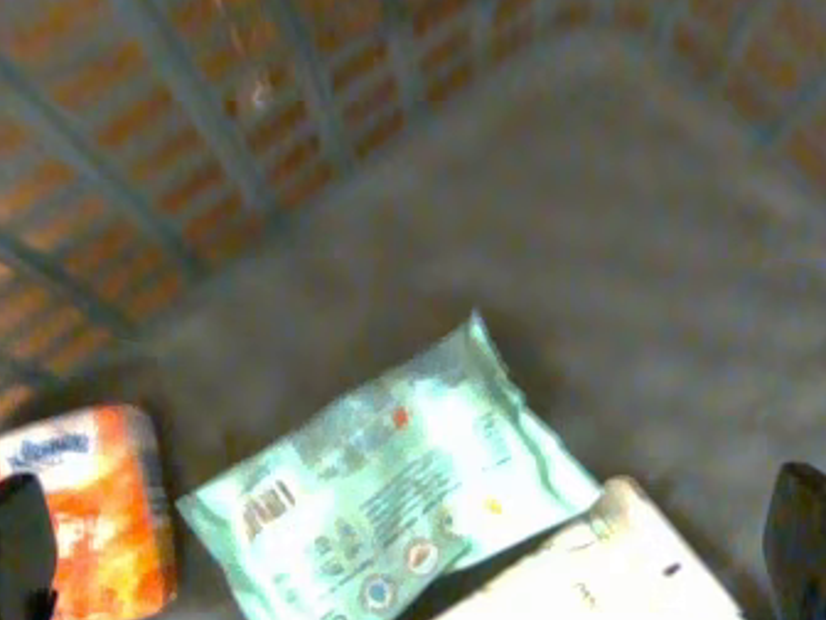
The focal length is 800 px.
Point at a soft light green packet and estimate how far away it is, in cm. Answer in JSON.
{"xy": [426, 473], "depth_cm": 26.4}
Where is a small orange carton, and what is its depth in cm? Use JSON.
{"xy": [87, 451], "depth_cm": 28.2}
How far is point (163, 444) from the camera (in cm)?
31.3
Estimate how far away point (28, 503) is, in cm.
8.9
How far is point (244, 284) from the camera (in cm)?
32.6
